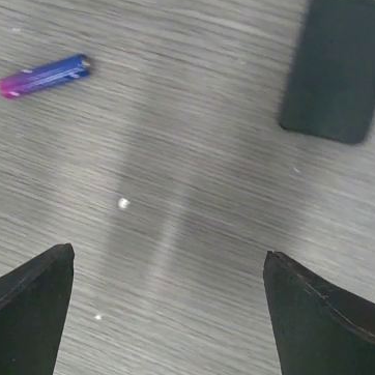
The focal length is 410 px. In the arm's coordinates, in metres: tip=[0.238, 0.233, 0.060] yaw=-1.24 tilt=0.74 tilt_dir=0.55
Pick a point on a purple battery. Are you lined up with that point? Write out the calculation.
Purple battery: at (43, 76)
Spot straight below the gripper: (187, 232)
Gap right in the picture ≈ -0.064 m
Gap up in the picture ≈ 0.072 m
Picture right, in the arm's axes = (cos(yaw), sin(yaw)) = (cos(-1.24), sin(-1.24)) = (0.325, -0.946)
Picture up, in the arm's axes = (-sin(yaw), cos(yaw)) = (0.946, 0.325)
Move = gap right × picture right + gap up × picture up = -0.064 × (0.325, -0.946) + 0.072 × (0.946, 0.325) = (0.047, 0.084) m
Goal = tip + move = (0.238, 0.233) + (0.047, 0.084) = (0.285, 0.317) m
Distance to move = √(0.047² + 0.084²) = 0.096 m
Lined up (within 0.02 m)? 0.096 ≥ 0.02, so no
